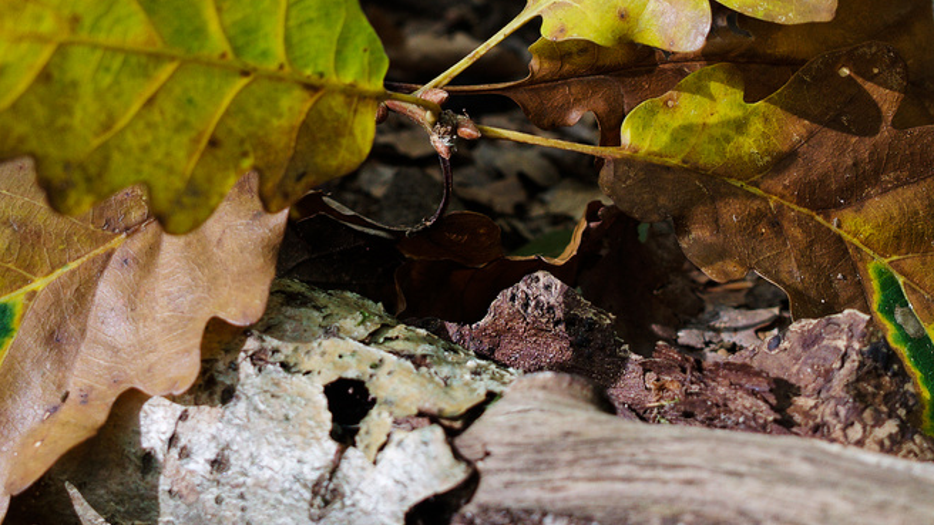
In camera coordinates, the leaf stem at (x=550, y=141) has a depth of 10.4 inches.
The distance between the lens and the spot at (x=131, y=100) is 9.2 inches.
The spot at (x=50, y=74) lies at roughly 8.9 inches from the camera.
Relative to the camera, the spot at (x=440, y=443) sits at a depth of 9.7 inches.
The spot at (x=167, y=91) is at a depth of 9.4 inches.
